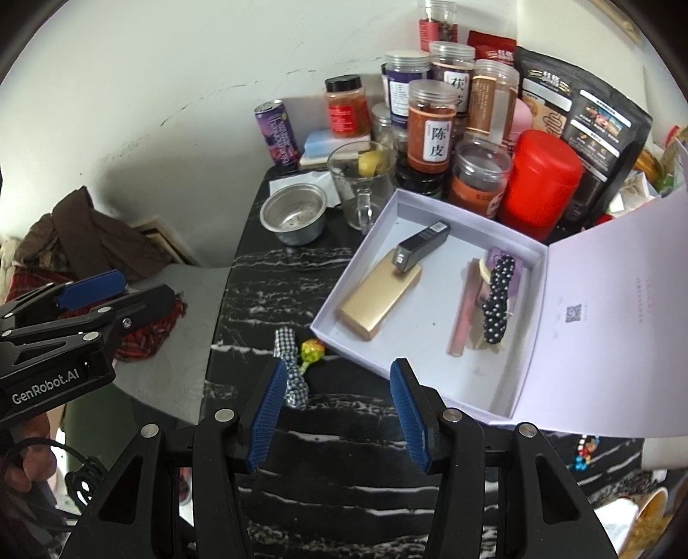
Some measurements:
[request] At what distance from the camera does the gold case seen at 381,297 appear?
[reply] About 28.4 cm
[request] In the actual world, the open lilac box seen at 422,340 is how far from the gold case seen at 381,297?
[reply] About 7.1 cm
[request] I need the actual distance from the spot at 532,346 to the pink tube seen at 465,314, not the on-screen one.
[reply] About 9.1 cm
